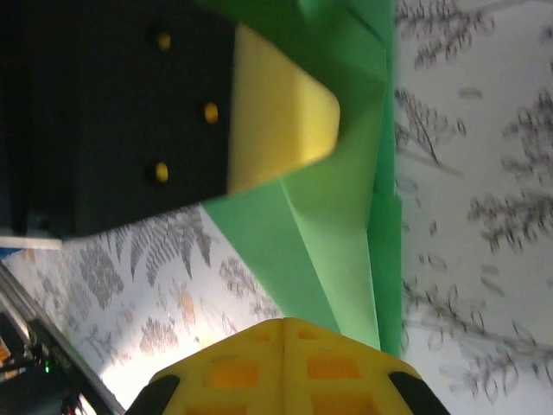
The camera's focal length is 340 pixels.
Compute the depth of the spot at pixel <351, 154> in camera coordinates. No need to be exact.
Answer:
10 cm
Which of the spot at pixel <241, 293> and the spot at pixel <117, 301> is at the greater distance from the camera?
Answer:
The spot at pixel <117, 301>
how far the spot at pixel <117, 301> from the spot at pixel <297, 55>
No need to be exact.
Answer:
22 cm
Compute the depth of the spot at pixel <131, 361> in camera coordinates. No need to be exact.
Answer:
25 cm
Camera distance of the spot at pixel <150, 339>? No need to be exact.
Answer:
22 cm
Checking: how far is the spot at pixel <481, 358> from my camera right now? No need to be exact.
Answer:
9 cm
